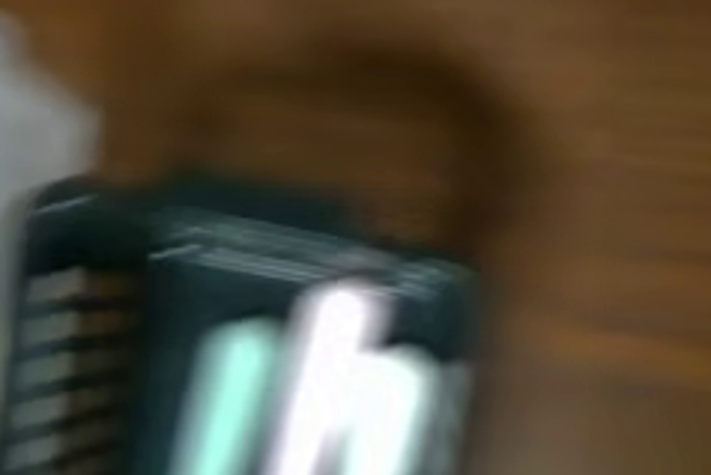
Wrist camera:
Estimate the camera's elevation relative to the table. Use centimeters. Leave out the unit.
34.3
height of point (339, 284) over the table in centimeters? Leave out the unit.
1.5
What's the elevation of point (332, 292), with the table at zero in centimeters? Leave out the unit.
1.5
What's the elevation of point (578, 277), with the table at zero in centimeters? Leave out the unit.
0.0
